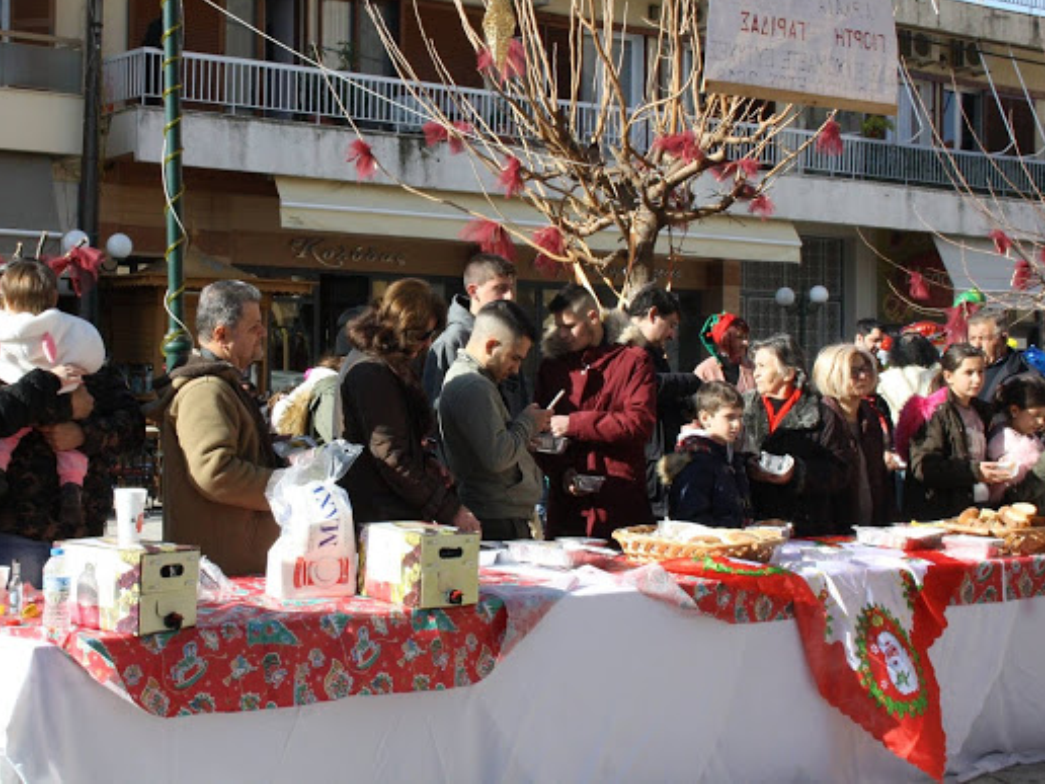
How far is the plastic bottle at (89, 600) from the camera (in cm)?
382.4
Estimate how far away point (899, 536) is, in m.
5.89
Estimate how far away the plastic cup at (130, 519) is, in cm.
406.6
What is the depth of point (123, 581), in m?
3.76
